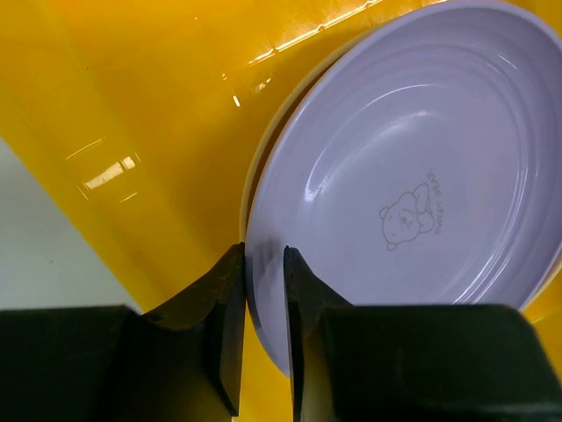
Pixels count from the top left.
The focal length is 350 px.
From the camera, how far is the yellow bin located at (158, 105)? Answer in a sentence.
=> The camera is 16.5 cm from the yellow bin located at (158, 105).
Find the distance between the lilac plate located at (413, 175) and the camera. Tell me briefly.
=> Around 17.3 cm.
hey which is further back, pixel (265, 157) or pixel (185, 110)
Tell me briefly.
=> Pixel (185, 110).
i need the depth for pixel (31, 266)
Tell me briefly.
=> About 18.5 cm.
